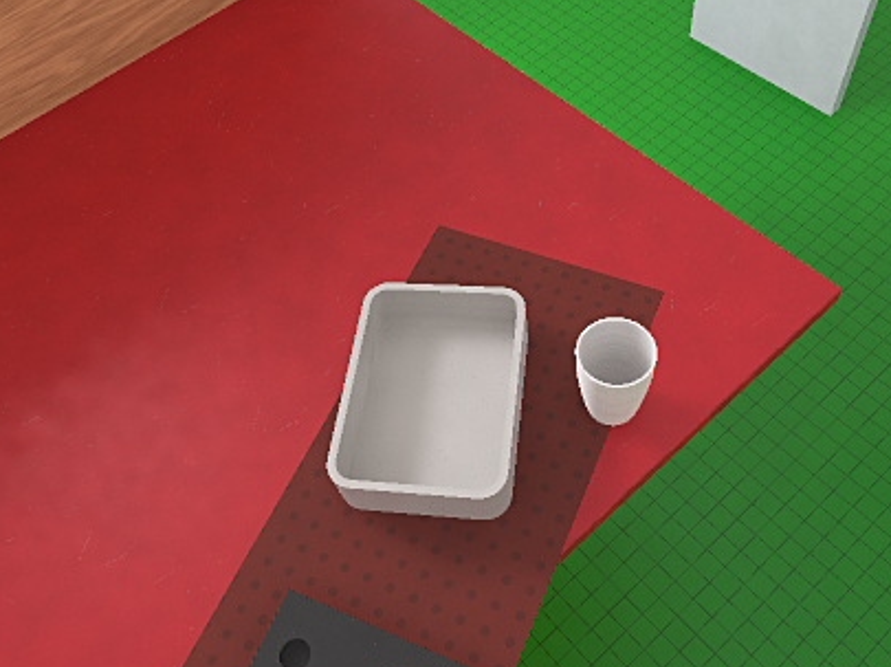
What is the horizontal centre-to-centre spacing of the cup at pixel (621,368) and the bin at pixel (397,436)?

188 millimetres

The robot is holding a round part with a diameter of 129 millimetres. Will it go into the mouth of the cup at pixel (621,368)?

No

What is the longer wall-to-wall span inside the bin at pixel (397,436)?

225 millimetres

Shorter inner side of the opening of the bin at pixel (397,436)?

164 millimetres

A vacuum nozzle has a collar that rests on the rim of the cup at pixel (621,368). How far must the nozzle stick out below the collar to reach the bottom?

106 millimetres

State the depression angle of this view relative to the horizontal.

58 deg

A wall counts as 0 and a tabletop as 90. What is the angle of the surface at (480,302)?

2 deg

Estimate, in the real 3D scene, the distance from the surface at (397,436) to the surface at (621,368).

250 millimetres

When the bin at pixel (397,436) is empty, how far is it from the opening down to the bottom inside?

52 millimetres

